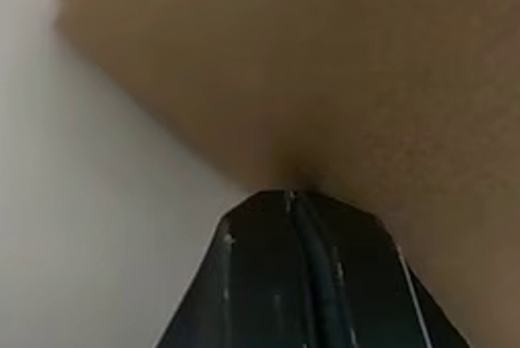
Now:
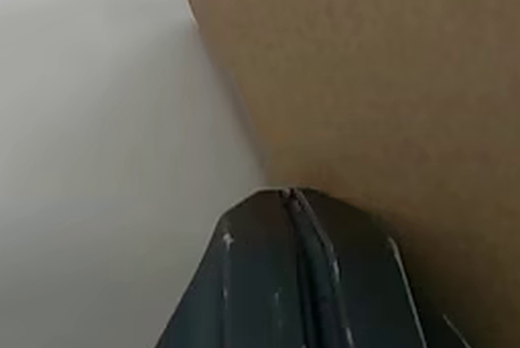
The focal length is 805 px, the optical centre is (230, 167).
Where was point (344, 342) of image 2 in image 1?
on the gripper
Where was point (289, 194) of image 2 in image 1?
on the gripper
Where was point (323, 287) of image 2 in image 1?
on the gripper
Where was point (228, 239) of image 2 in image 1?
on the gripper
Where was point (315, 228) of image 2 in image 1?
on the gripper
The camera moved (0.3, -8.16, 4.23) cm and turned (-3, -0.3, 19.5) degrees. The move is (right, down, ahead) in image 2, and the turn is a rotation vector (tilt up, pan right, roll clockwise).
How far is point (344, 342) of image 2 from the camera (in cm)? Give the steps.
In image 1: it moves with the camera, so can't triangulate
Depth by eye ≈ 6.4 cm
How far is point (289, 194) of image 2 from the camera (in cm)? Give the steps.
In image 1: it moves with the camera, so can't triangulate
Depth by eye ≈ 9.1 cm
